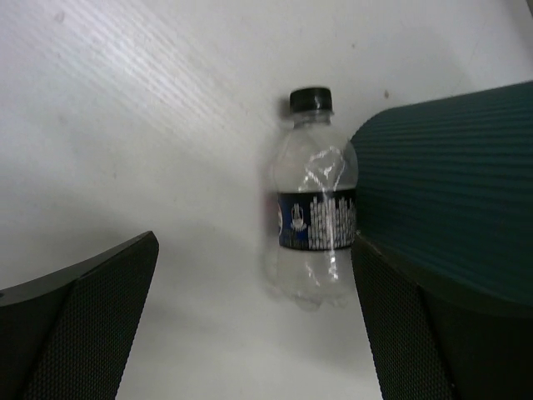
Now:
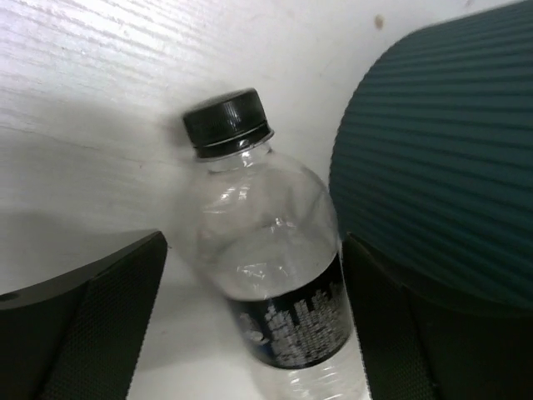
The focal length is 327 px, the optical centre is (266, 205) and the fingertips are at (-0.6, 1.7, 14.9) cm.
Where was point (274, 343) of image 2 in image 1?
[309, 228]
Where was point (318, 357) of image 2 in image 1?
[334, 245]
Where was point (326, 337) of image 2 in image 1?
[341, 233]
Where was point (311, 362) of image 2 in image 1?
[328, 248]
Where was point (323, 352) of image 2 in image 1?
[337, 243]
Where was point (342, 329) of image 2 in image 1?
[351, 235]
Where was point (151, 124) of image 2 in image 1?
[263, 98]
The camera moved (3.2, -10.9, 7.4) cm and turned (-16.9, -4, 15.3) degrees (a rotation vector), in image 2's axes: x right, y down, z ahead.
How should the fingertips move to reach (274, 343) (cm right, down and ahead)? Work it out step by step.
Match in image 1: (309, 228)
Lens distortion: small
Without the rotation = (309, 228) rotated by (16.9, 4, -15.3) degrees = (325, 115)
Parallax in y = 115 - 343 = -228 px
Pixels from centre = 115 - 205 = -90 px
Depth = (focal length × move down - pixels from centre × move ahead) / parallax = (327 × (-10.9) - (-90) × 7.4) / (-228) = (-3564.3 - (-666)) / (-228) = -2898.3 / (-228) = 12.7 cm
Right of the camera = (x - centre x) × depth / focal length = (274 - 266) × 12.7 / 327 = 0.3 cm
Down from the camera = (y - centre y) × depth / focal length = (343 - 205) × 12.7 / 327 = 5.4 cm
Offset = (right, down, depth) - fingertips = (0.3, 5.4, 12.7) - (-0.6, 1.7, 14.9) = (0.9, 3.7, -2.2) cm
Would the fingertips close on that exact spot? maybe
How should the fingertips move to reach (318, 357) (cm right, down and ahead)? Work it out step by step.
Match in image 1: (334, 245)
Lens distortion: small
Without the rotation = (334, 245) rotated by (16.9, 4, -15.3) degrees = (355, 125)
Parallax in y = 125 - 357 = -232 px
Pixels from centre = 125 - 205 = -80 px
Depth = (focal length × move down - pixels from centre × move ahead) / parallax = (327 × (-10.9) - (-80) × 7.4) / (-232) = (-3564.3 - (-592)) / (-232) = -2972.3 / (-232) = 12.8 cm
Right of the camera = (x - centre x) × depth / focal length = (318 - 266) × 12.8 / 327 = 2.0 cm
Down from the camera = (y - centre y) × depth / focal length = (357 - 205) × 12.8 / 327 = 5.9 cm
Offset = (right, down, depth) - fingertips = (2.0, 5.9, 12.8) - (-0.6, 1.7, 14.9) = (2.6, 4.2, -2.1) cm
Would the fingertips close on that exact spot? maybe
